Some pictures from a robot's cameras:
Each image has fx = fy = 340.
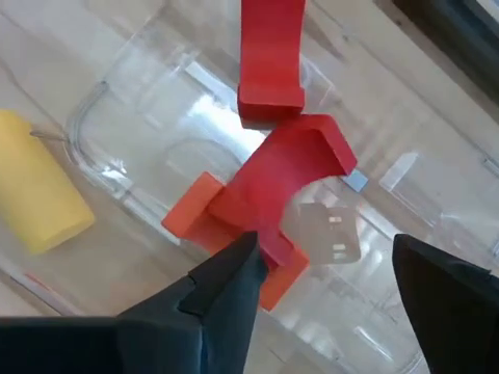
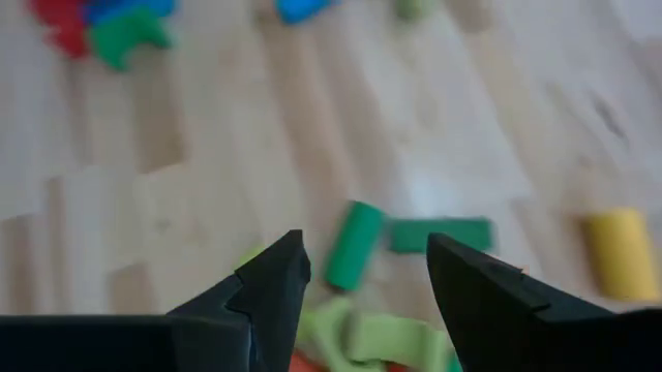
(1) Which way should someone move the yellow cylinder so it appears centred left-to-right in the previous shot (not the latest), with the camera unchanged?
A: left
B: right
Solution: B
